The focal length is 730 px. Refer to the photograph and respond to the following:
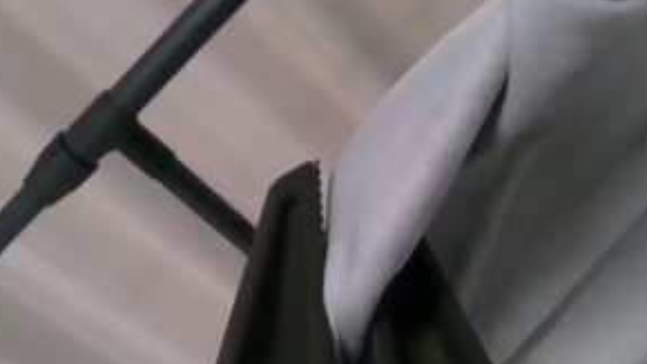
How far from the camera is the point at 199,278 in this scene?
127.5cm

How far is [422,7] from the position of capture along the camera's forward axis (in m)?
1.191

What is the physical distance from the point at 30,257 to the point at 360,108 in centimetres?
61.7

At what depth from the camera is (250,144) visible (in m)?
1.220

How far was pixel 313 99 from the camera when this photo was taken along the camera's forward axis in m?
1.217

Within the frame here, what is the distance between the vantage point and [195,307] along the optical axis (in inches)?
51.02

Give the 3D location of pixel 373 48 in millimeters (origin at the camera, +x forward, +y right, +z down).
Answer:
(1201, 79, -218)

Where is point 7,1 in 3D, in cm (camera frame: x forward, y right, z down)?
(101.8, -46.0, -26.3)

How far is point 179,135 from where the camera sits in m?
1.174

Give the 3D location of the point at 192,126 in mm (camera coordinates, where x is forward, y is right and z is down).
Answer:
(1185, -218, -91)

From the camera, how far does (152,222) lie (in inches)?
48.00

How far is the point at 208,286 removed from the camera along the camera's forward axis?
1.285 meters

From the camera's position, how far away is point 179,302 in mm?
1285
